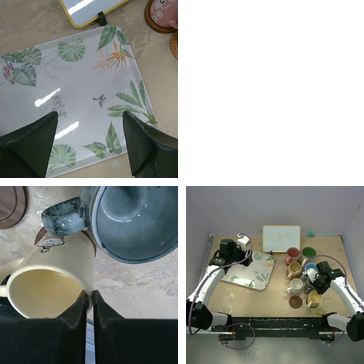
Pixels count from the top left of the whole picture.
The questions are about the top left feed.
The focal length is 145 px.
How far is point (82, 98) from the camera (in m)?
0.351
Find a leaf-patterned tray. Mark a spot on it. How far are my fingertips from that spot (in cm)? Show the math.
Where the fingertips would meet: pixel (89, 114), depth ≈ 14.8 cm
Leaf-patterned tray: pixel (81, 74), depth ≈ 36.0 cm
Forward = object depth - fingertip depth = 36.0 - 14.8 = 21.2 cm
Right of the fingertips ≈ -3.2 cm
Down from the fingertips ≈ -6.4 cm
Distance = sqrt(forward^2 + right^2 + down^2) = sqrt(21.2^2 + (-3.2)^2 + (-6.4)^2) = 22.4 cm
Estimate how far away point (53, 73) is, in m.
0.359
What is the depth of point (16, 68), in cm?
36.0
